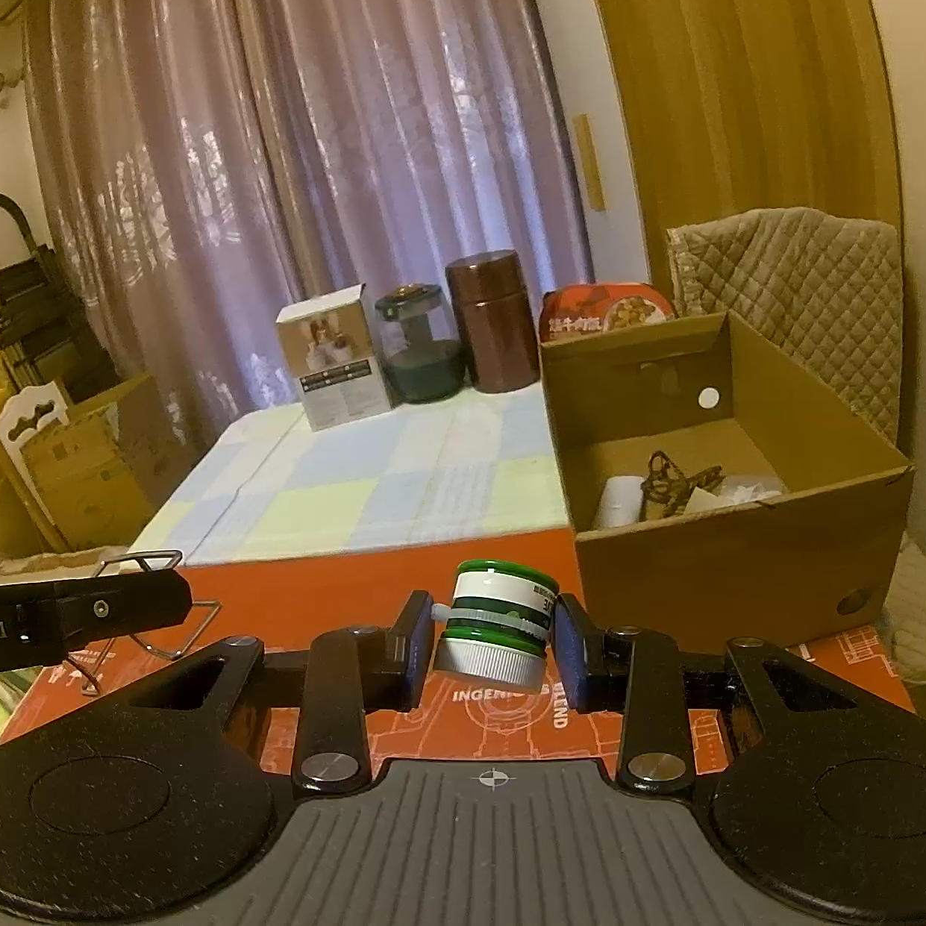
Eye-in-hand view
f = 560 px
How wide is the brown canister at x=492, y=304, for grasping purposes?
105 millimeters
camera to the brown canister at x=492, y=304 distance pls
752 millimeters
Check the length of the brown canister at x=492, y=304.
202 millimeters
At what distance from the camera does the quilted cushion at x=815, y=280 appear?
731 millimeters
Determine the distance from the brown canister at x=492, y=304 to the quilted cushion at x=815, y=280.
511 millimeters
